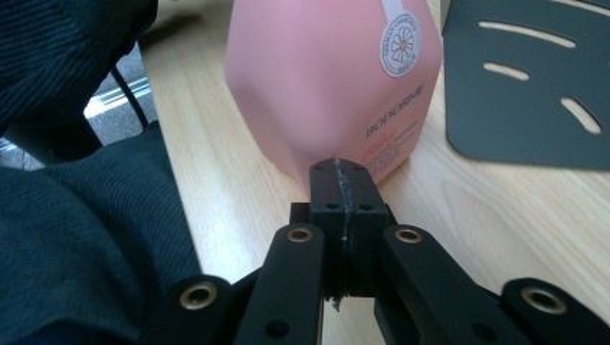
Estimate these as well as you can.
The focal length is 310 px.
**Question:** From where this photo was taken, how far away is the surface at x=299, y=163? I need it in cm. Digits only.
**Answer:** 11.3

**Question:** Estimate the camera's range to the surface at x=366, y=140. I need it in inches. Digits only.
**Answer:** 4.3

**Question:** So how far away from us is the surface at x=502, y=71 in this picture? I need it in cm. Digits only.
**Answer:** 18.6

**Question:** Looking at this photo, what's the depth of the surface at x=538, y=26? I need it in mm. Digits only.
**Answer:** 201

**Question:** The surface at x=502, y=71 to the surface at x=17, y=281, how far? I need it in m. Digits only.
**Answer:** 0.268

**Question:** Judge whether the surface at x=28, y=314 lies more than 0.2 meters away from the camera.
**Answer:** no

